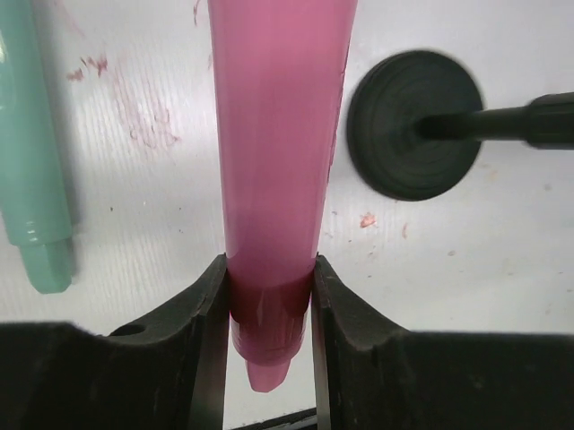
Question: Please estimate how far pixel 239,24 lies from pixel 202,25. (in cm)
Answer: Close to 17.6 centimetres.

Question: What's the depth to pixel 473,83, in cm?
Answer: Approximately 26.0 centimetres.

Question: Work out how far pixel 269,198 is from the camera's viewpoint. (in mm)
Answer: Approximately 95 millimetres.

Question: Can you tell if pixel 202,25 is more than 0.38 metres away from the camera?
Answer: No.

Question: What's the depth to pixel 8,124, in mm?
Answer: Roughly 181 millimetres from the viewpoint.

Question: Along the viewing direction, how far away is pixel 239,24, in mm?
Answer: Looks like 71 millimetres.

